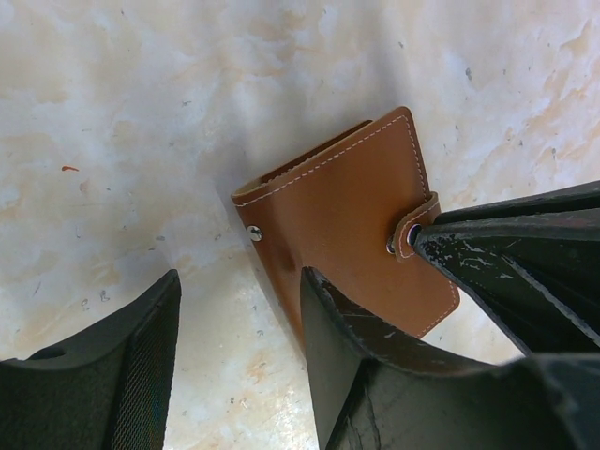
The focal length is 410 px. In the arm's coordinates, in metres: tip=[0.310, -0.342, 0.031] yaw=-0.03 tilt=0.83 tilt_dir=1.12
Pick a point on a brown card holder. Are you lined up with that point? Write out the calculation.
Brown card holder: pixel (331, 211)
Spot straight below the gripper: (228, 269)
Gap right in the image ≈ 0.037 m
Gap up in the image ≈ 0.023 m
Image right, in the arm's axes = (cos(yaw), sin(yaw)) = (cos(-0.03), sin(-0.03)) = (1.000, -0.030)
Image up, in the arm's axes = (-sin(yaw), cos(yaw)) = (0.030, 1.000)
Move = gap right × image right + gap up × image up = 0.037 × (1.000, -0.030) + 0.023 × (0.030, 1.000) = (0.038, 0.022) m
Target = tip + move = (0.310, -0.342) + (0.038, 0.022) = (0.348, -0.320) m
Length of the move = √(0.038² + 0.022²) = 0.044 m
Lined up (within 0.02 m)? 0.044 ≥ 0.02, so no
